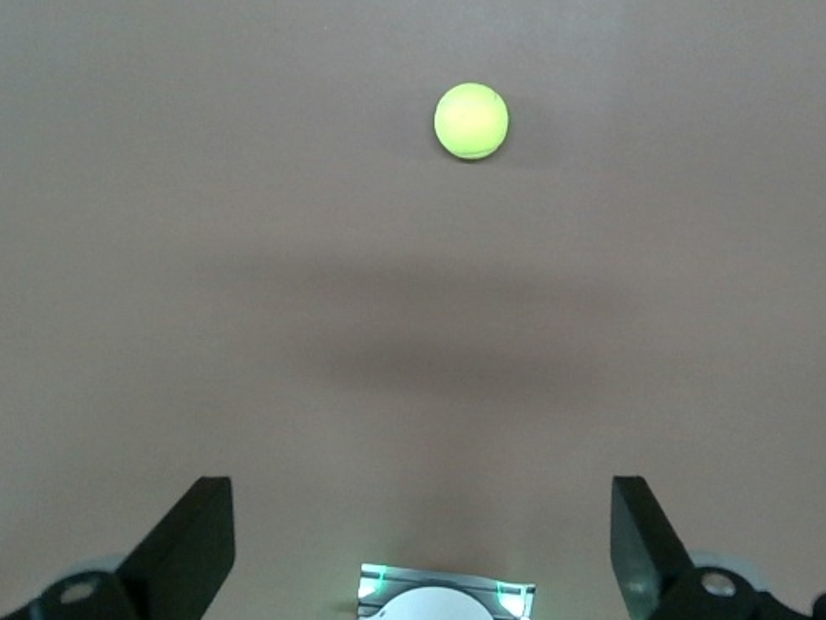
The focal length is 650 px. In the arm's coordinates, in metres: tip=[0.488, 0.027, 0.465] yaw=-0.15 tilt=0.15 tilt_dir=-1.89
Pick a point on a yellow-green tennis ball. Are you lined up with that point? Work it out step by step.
Yellow-green tennis ball: pixel (471, 111)
Spot straight below the gripper: (465, 193)
Offset right in the picture: about 0.007 m
Offset up in the picture: about 0.079 m
Picture right, in the arm's axes = (cos(yaw), sin(yaw)) = (cos(-0.15), sin(-0.15)) = (0.989, -0.149)
Picture up, in the arm's axes = (-sin(yaw), cos(yaw)) = (0.149, 0.989)
Move = offset right * picture right + offset up * picture up = 0.007 * (0.989, -0.149) + 0.079 * (0.149, 0.989) = (0.019, 0.077) m
New position = tip + move = (0.488, 0.027) + (0.019, 0.077) = (0.507, 0.104) m
Length of the move = sqrt(0.019^2 + 0.077^2) = 0.079 m
Lined up (within 0.02 m)? 0.079 >= 0.02, so no
